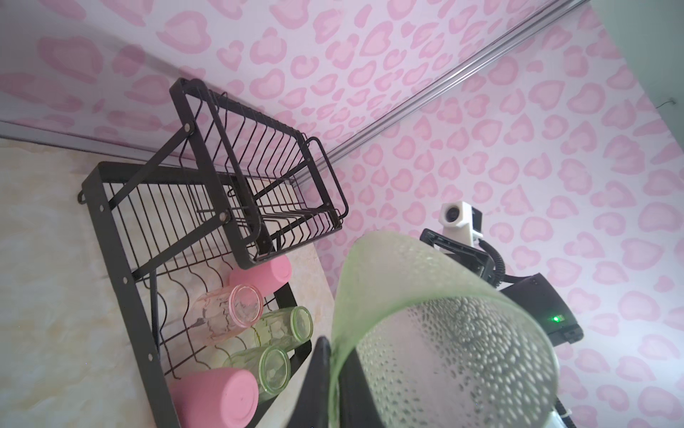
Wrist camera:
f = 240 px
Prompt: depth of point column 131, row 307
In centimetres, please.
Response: 30.4 centimetres or so.

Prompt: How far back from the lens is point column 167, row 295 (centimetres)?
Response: 37.9 centimetres, roughly.

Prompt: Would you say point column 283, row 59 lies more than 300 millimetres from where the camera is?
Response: Yep.

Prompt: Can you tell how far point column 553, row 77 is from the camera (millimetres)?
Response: It's about 624 millimetres away.

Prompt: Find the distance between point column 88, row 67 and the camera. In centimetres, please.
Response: Maybe 31.2 centimetres.

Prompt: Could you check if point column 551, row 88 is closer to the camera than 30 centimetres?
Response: Nope.

